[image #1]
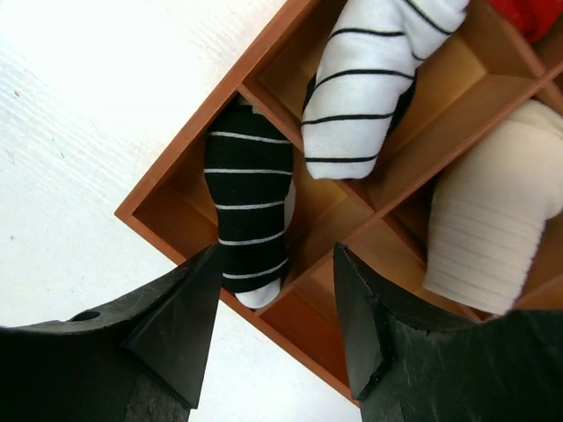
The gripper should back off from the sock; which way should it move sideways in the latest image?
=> Left.
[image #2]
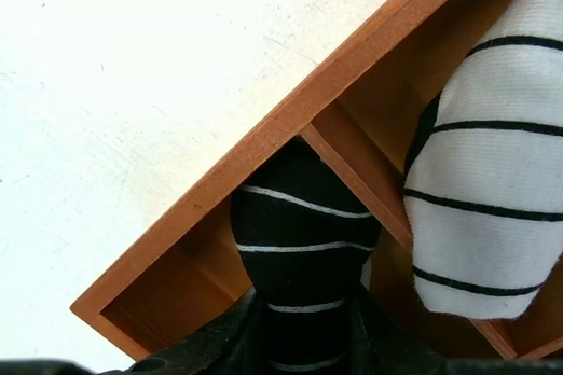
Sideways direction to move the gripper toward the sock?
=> Right.
